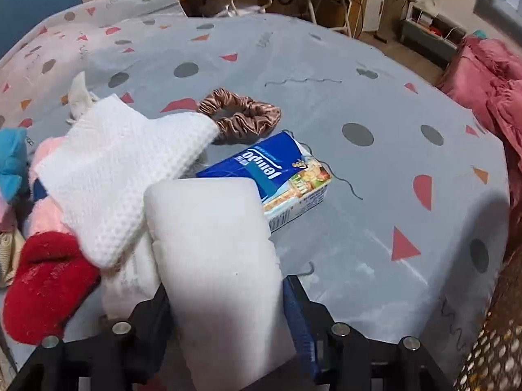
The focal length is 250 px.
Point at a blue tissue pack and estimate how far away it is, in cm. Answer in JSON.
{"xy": [273, 174], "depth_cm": 15.1}
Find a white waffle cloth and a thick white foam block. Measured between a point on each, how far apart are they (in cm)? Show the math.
White waffle cloth: pixel (118, 174), depth ≈ 13.4 cm
Thick white foam block: pixel (216, 255), depth ≈ 10.7 cm
Gap in the image plane ≈ 7.2 cm
Depth gap = 13.4 - 10.7 = 2.7 cm
Total distance = √(gap in the image plane² + depth gap²) = √(7.2² + 2.7²) = 7.7 cm
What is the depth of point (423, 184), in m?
0.168
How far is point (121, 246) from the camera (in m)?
0.121
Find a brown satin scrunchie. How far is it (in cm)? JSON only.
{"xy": [240, 115], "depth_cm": 18.5}
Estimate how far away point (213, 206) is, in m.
0.117
